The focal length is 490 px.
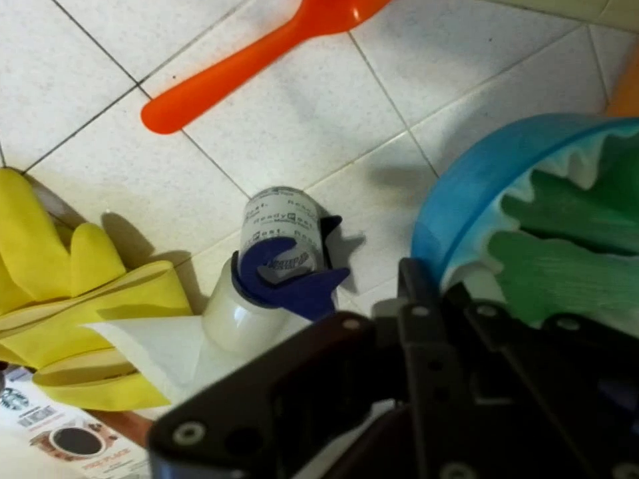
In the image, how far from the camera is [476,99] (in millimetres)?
285

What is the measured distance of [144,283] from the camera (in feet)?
1.025

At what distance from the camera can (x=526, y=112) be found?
294 millimetres

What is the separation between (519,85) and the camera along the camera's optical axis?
0.281m

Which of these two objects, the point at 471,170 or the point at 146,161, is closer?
the point at 471,170

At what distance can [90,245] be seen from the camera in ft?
0.970

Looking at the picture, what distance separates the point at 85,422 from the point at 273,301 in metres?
0.252

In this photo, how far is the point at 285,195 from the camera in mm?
307

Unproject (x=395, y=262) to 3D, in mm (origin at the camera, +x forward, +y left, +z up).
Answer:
(367, -57, -17)

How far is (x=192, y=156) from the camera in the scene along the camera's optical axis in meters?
0.296

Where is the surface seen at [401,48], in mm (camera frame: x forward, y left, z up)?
(261, -44, 102)

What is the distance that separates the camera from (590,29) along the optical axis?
0.861 ft

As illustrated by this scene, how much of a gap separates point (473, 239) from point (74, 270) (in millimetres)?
249

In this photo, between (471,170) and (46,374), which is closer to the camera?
(471,170)

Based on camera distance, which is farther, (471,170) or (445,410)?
(471,170)

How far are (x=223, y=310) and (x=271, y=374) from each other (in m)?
0.228

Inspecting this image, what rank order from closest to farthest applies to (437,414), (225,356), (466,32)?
(437,414)
(466,32)
(225,356)

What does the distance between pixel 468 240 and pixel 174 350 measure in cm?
23.5

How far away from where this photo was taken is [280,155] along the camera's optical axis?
30.0cm

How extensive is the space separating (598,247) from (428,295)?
0.058 meters

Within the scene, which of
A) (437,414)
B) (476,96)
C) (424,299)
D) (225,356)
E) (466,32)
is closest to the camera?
(437,414)

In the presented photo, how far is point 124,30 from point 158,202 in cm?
10.7

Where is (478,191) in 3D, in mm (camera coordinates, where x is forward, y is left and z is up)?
(140, -46, 14)
